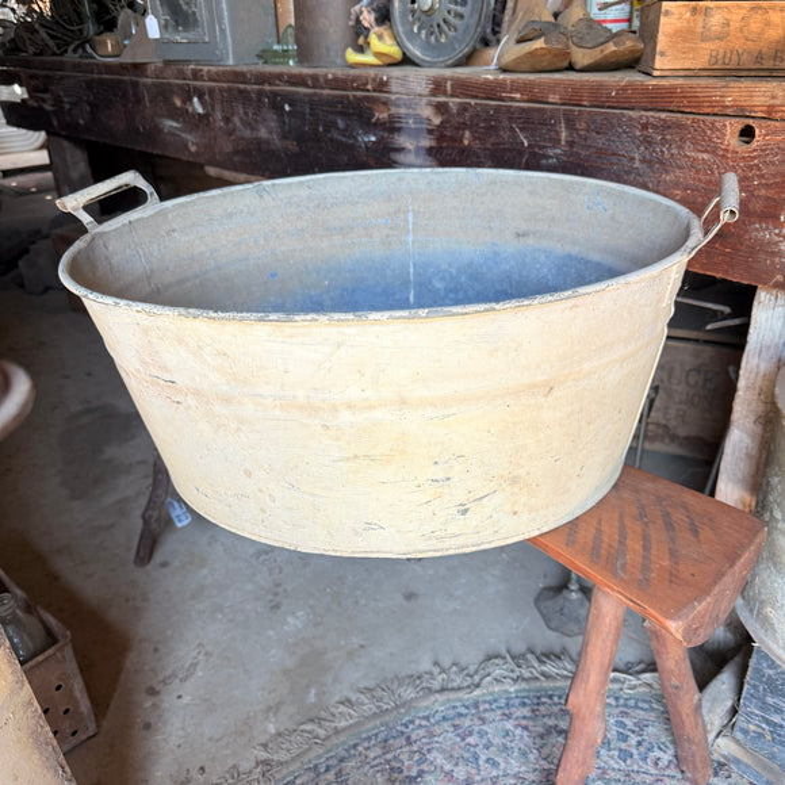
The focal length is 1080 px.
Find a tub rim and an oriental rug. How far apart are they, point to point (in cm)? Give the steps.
Tub rim: at (383, 313), depth ≈ 100.0 cm
Oriental rug: at (477, 732), depth ≈ 162.2 cm
Offset in the image plane ≈ 60.2 cm
Depth offset = 162.2 - 100.0 = 62.2 cm
Total distance = √(offset in the image plane² + depth offset²) = √(60.2² + 62.2²) = 86.6 cm
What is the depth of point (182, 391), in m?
1.115
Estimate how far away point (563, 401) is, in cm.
111.4
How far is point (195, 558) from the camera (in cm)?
203.0
